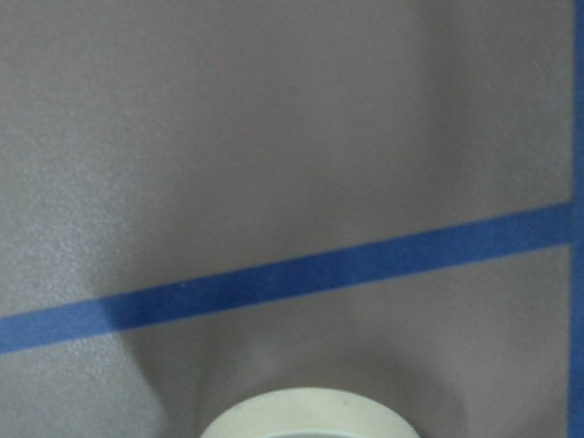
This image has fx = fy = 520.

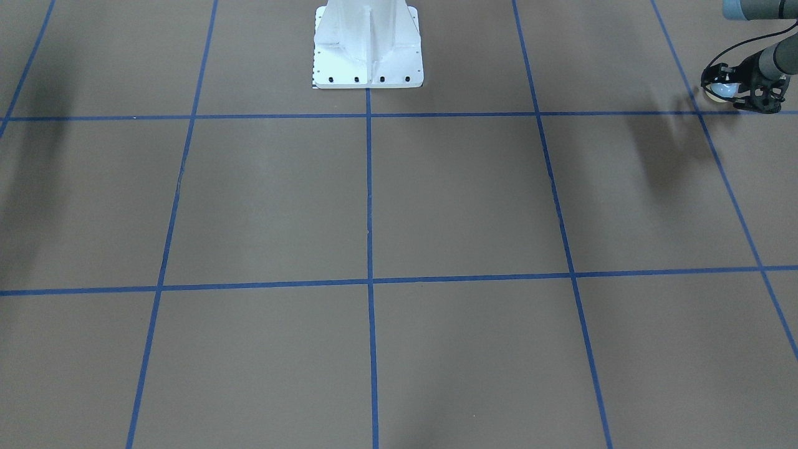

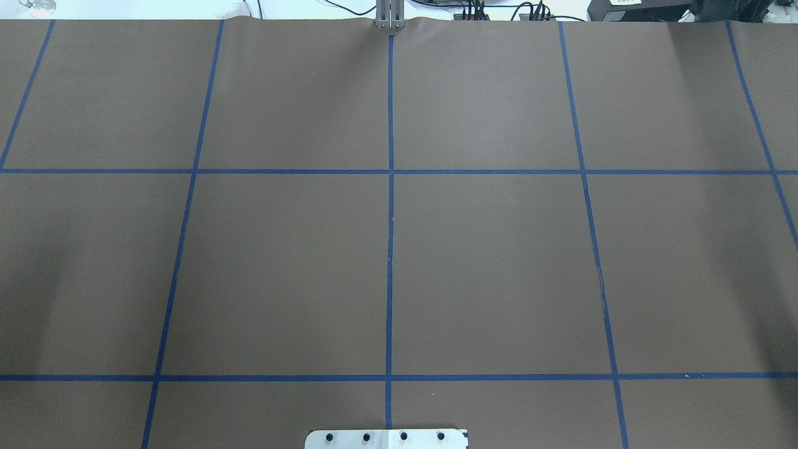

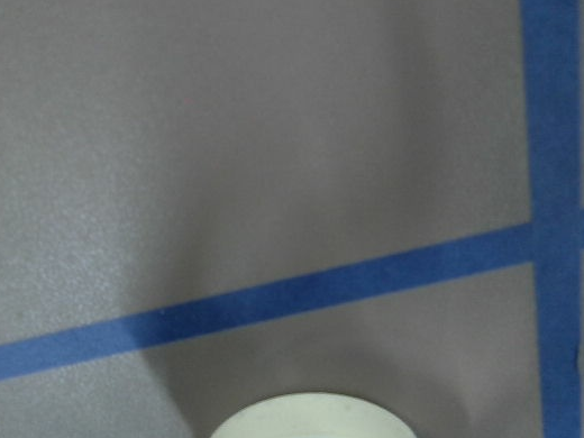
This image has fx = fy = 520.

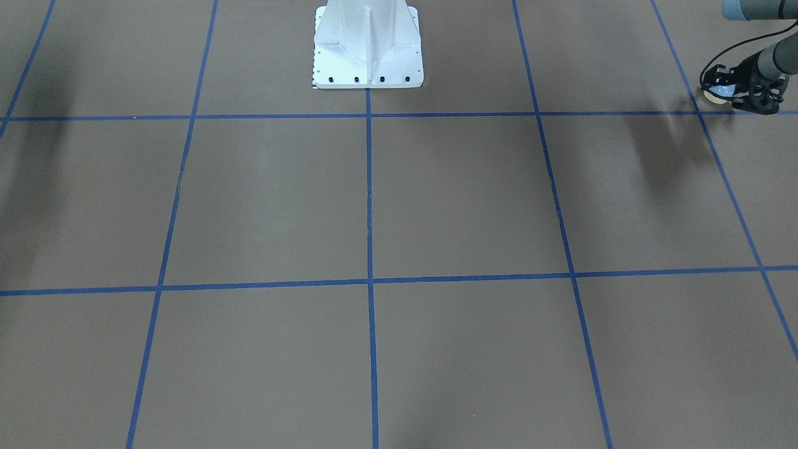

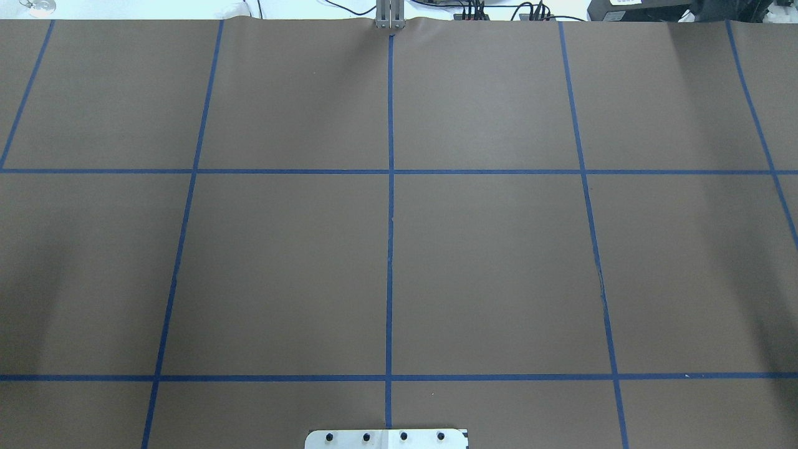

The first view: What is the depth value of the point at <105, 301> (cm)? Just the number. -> 12.2
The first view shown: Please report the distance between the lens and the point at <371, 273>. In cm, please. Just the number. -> 11.9
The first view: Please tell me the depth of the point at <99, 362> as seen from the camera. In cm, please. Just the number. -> 13.0
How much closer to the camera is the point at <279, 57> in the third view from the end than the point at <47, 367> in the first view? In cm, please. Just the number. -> 3.3
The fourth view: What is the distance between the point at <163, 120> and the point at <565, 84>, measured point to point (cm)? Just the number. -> 7.9
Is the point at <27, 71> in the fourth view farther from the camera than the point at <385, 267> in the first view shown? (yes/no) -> No
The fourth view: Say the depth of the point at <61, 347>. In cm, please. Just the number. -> 12.8
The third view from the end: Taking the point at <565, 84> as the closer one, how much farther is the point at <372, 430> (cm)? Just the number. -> 2.1
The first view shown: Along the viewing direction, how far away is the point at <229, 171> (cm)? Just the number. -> 10.7
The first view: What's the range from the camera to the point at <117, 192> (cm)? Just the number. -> 10.8
